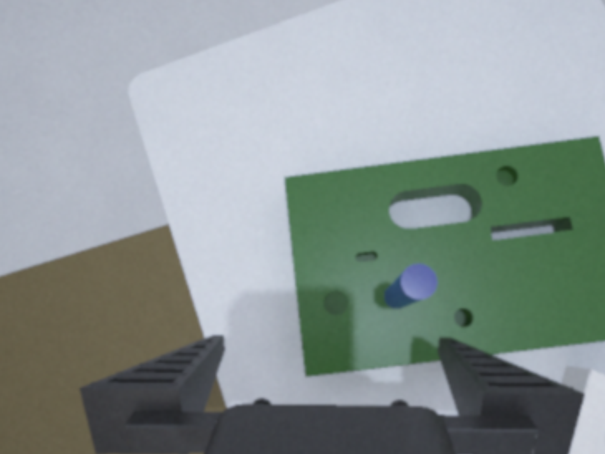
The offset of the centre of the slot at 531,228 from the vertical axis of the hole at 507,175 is 2.9 centimetres.
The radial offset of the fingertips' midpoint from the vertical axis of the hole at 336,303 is 1.8 centimetres.
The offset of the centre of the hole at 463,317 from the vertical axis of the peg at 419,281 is 3.3 centimetres.
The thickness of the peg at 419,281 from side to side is 1.2 centimetres.
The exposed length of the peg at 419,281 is 5.8 centimetres.
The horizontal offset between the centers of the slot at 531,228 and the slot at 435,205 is 4.7 centimetres.
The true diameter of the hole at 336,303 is 1.2 centimetres.
